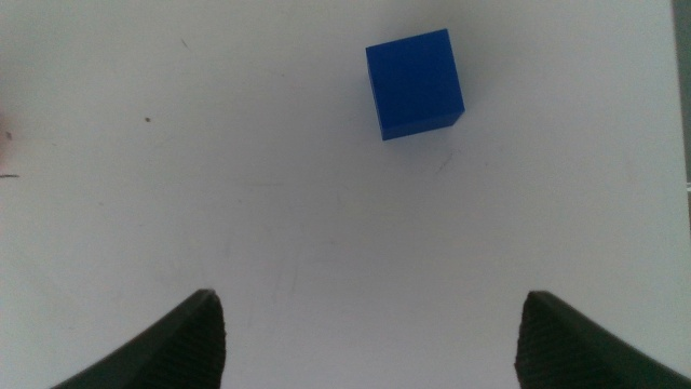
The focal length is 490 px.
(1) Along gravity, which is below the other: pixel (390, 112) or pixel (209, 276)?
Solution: pixel (209, 276)
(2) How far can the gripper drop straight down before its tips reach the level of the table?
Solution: 0.210 m
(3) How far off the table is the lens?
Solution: 0.331 m
